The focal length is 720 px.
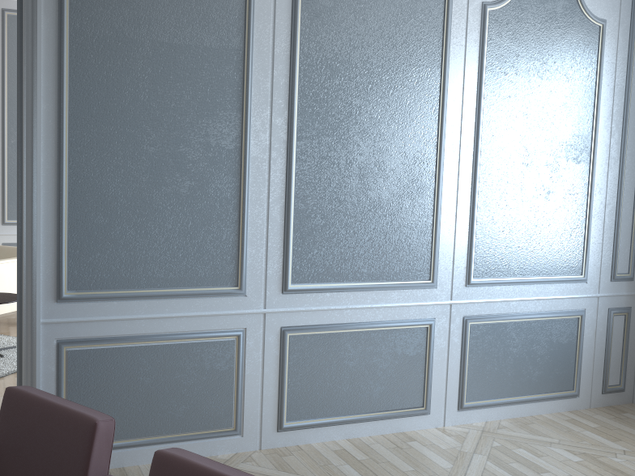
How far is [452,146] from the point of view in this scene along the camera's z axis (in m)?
3.64

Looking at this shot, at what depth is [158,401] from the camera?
313 centimetres

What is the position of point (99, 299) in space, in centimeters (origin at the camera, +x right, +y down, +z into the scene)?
(-91, 26, 297)

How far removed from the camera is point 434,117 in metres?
3.58

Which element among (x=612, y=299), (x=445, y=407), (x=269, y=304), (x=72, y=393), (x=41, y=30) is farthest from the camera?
(x=612, y=299)

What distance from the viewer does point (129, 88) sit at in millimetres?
2940

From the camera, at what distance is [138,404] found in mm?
3093

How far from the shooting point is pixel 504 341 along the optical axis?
3.91m

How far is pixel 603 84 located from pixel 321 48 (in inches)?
67.5

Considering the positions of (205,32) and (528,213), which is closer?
(205,32)

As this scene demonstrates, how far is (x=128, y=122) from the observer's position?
2953 millimetres

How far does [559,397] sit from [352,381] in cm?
132

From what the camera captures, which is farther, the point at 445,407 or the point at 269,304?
the point at 445,407

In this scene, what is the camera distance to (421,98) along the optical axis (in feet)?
11.6

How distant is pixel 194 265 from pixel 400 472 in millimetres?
1290

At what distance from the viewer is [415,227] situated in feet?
11.8

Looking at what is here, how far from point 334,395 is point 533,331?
4.01 ft

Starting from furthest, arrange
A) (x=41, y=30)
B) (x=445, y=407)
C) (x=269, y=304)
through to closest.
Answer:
(x=445, y=407) > (x=269, y=304) > (x=41, y=30)

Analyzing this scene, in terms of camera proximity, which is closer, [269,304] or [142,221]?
[142,221]

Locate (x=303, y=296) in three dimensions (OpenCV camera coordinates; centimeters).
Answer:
(-7, 28, 338)

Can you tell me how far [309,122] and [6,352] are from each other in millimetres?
2857

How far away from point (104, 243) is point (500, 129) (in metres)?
2.08

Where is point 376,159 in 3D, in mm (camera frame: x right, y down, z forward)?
(281, -376, 3466)
